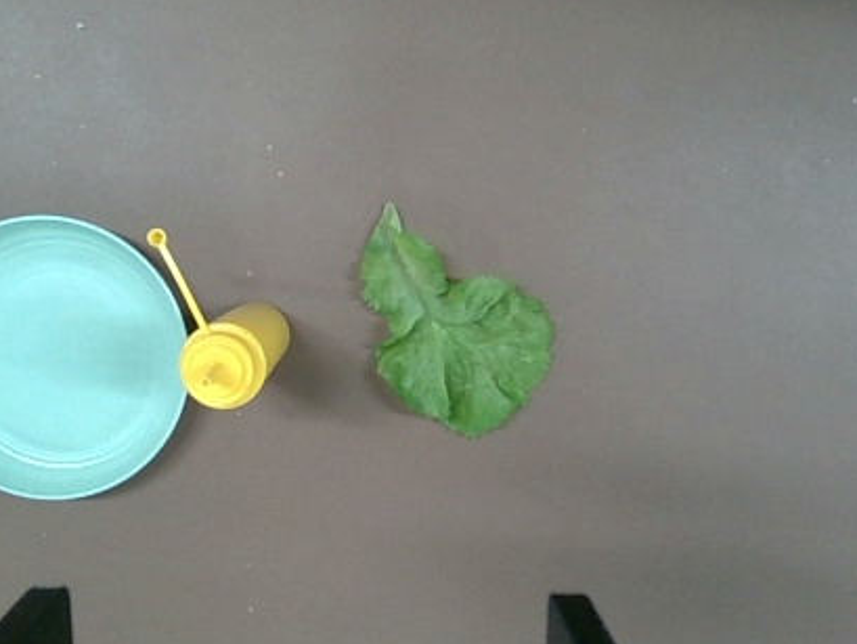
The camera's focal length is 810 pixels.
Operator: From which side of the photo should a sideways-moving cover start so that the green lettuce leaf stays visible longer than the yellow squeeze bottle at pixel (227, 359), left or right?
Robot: left
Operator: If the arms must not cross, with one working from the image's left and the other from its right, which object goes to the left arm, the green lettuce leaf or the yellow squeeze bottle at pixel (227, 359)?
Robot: the yellow squeeze bottle
